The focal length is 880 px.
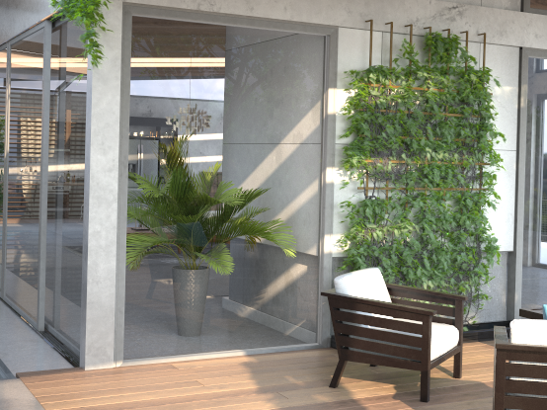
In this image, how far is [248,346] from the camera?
276 inches

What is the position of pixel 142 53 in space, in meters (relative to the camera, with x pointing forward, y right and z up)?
(6.47, -0.97, 1.12)

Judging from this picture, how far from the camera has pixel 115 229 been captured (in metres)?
6.40

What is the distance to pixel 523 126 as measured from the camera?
8089 mm

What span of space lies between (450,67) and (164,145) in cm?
266

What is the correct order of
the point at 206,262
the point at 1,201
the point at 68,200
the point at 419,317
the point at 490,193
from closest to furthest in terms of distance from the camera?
1. the point at 419,317
2. the point at 206,262
3. the point at 68,200
4. the point at 490,193
5. the point at 1,201

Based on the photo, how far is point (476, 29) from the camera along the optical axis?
776cm

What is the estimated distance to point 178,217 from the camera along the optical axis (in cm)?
667

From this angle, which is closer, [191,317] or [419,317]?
[419,317]

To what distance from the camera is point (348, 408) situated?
18.1 ft

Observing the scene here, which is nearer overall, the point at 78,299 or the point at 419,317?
the point at 419,317

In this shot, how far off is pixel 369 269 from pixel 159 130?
1.87 m

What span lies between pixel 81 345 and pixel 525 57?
4723 millimetres

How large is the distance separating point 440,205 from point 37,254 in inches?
142

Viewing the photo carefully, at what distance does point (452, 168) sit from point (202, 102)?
229 centimetres

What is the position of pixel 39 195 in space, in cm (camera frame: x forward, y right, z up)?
(784, -206, 9)

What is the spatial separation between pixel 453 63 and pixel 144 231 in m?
2.97

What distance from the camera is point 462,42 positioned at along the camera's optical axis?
25.4ft

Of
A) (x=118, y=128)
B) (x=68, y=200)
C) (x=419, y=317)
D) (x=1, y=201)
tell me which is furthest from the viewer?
(x=1, y=201)

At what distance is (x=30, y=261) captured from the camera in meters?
8.19

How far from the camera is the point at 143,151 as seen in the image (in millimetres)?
6520

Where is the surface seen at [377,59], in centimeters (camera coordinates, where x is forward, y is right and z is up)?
(736, 88, 123)

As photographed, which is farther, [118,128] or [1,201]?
[1,201]
